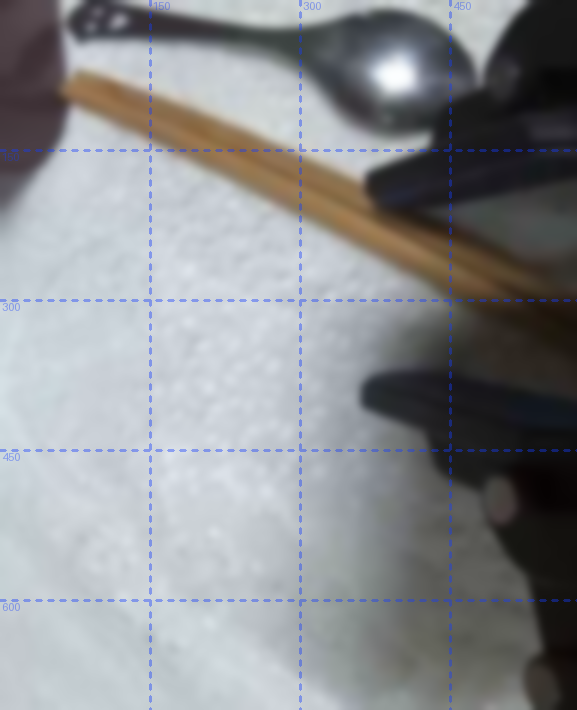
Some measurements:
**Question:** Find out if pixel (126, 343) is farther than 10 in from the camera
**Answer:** No

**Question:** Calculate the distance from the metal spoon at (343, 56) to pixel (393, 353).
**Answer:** 2.7 in

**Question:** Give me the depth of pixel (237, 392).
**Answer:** 5.9 in

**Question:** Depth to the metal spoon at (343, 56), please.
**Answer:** 5.3 in

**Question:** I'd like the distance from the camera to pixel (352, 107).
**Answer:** 5.4 in

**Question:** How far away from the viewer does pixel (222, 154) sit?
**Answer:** 5.9 in

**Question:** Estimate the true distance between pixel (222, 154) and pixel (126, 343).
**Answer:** 2.2 in

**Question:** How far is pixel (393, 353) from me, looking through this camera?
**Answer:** 5.2 in

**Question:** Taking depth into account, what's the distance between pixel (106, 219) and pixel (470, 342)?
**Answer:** 4.1 in

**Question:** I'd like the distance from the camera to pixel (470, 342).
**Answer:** 5.0 in

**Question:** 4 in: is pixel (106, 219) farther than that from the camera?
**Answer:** Yes

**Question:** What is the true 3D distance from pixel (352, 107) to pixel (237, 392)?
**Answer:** 2.8 in

